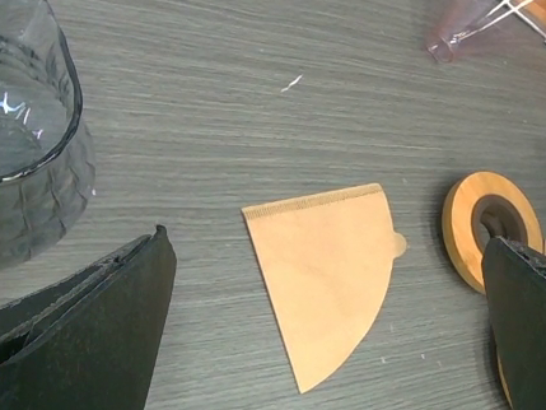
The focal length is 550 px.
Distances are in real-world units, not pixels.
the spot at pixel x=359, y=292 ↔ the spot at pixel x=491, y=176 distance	155 millimeters.
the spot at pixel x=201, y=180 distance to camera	346 millimeters.
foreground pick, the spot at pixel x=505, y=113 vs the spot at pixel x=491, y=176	The spot at pixel x=491, y=176.
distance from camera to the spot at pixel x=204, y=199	344 millimeters.
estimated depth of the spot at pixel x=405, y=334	379 millimeters.
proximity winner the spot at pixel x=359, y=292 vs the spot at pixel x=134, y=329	The spot at pixel x=134, y=329.
